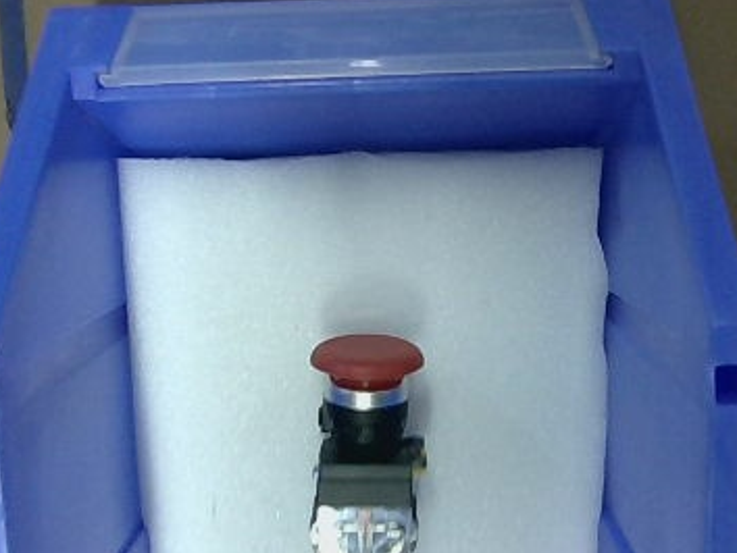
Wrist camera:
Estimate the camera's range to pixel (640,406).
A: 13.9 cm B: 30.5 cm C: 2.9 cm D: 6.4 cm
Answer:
B
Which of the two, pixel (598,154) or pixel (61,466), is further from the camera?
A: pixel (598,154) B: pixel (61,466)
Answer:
A
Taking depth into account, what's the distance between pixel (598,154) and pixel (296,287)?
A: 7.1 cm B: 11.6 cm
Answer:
B
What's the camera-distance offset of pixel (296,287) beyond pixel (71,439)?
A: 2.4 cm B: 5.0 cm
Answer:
B
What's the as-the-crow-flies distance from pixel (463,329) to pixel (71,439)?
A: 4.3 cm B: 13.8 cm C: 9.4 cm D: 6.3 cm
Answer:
B
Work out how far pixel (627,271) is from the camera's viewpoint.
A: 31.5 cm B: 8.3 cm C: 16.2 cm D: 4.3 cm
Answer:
A
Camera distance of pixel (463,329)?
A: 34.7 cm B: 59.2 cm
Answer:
A
